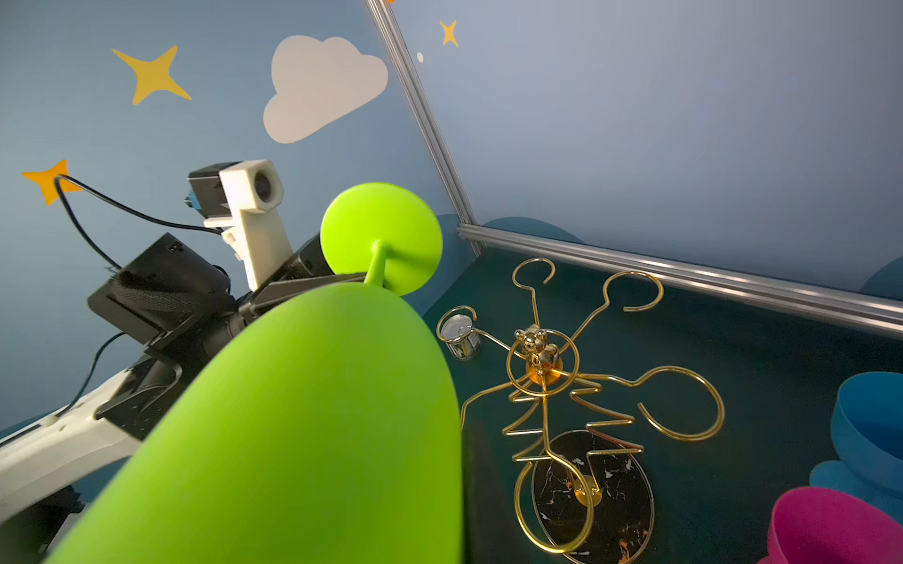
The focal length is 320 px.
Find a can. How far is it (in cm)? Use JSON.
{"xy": [462, 343], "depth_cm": 68.8}
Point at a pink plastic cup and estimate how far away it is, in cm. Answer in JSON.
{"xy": [826, 527], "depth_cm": 26.3}
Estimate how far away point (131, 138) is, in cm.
52.0
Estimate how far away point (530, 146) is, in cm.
67.2
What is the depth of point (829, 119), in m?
0.364
